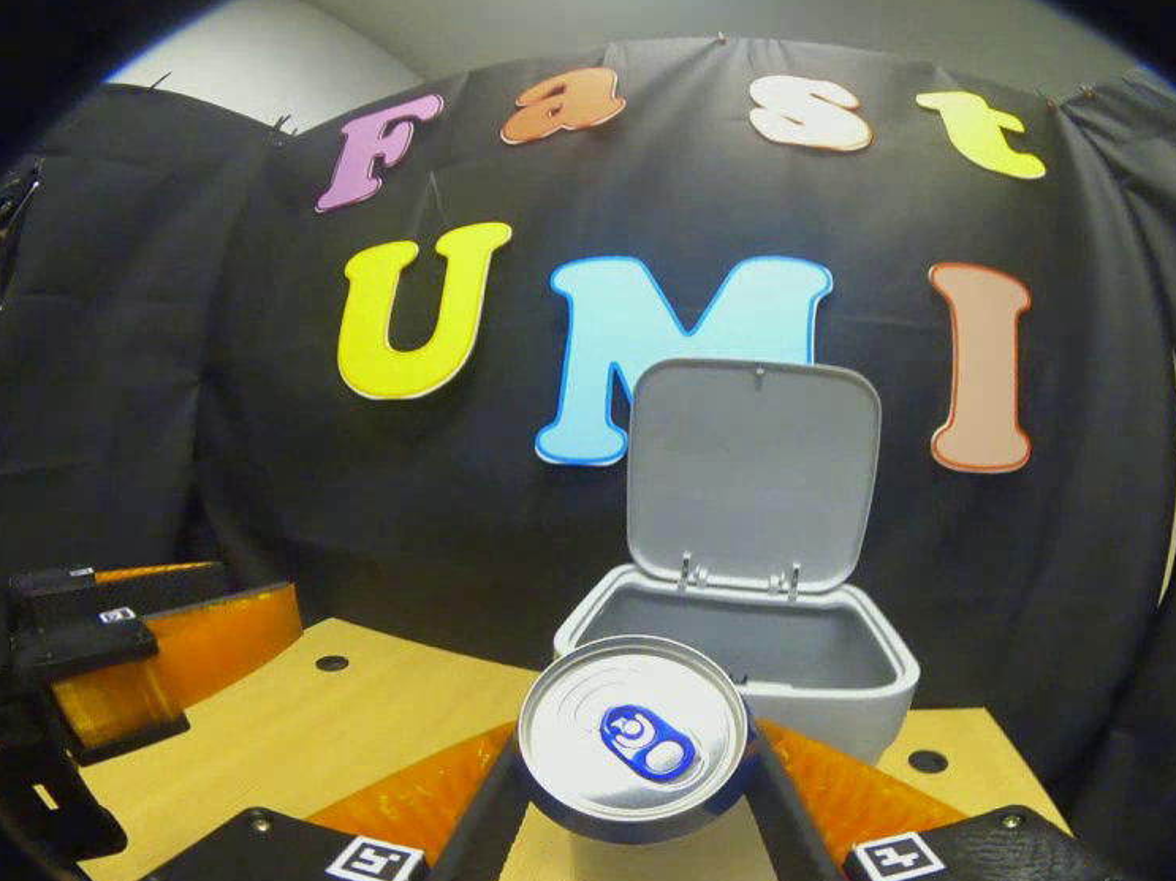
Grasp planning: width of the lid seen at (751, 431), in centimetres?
approx. 19.2 centimetres
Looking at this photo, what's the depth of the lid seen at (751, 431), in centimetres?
approx. 36.4 centimetres
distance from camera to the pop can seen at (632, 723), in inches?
approx. 4.8 inches
